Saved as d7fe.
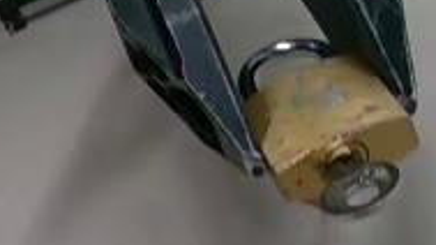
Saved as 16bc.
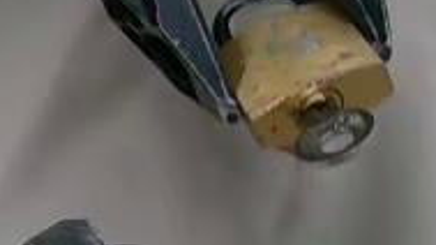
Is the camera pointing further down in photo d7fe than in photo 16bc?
no
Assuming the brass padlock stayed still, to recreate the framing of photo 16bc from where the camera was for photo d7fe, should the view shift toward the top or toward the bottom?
toward the bottom
